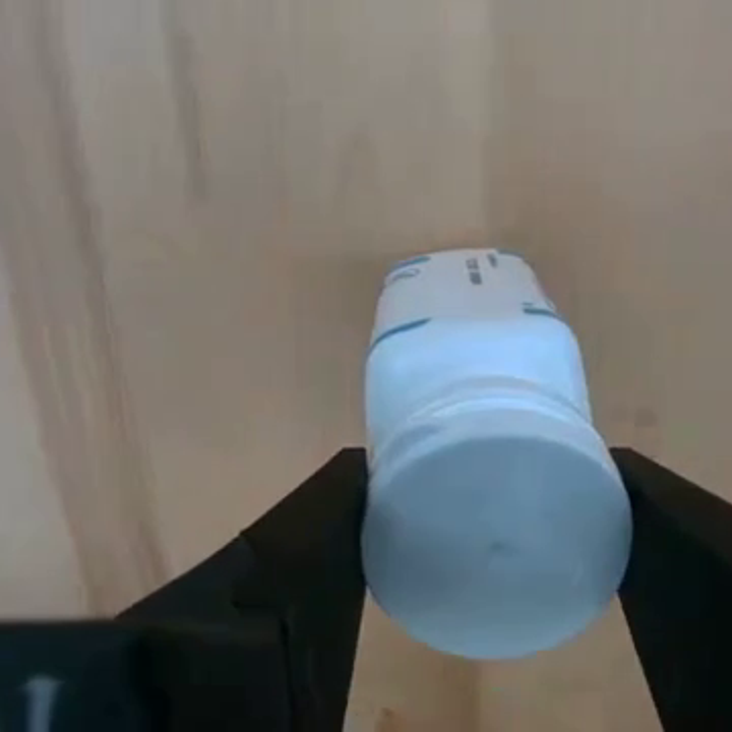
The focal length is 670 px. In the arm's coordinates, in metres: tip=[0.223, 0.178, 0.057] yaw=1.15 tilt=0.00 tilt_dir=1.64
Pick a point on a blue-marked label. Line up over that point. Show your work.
Blue-marked label: pixel (470, 293)
Spot straight below the gripper: (500, 482)
Gap right in the image ≈ -0.004 m
Gap up in the image ≈ 0.026 m
Image right, in the arm's axes = (cos(yaw), sin(yaw)) = (cos(1.15), sin(1.15)) = (0.408, 0.913)
Image up, in the arm's axes = (-sin(yaw), cos(yaw)) = (-0.913, 0.408)
Move = gap right × image right + gap up × image up = -0.004 × (0.408, 0.913) + 0.026 × (-0.913, 0.408) = (-0.025, 0.007) m
Target = tip + move = (0.223, 0.178) + (-0.025, 0.007) = (0.198, 0.185) m
Length of the move = √((-0.025)² + 0.007²) = 0.026 m
Lined up before the move (within 0.02 m)? 0.026 ≥ 0.02, so no
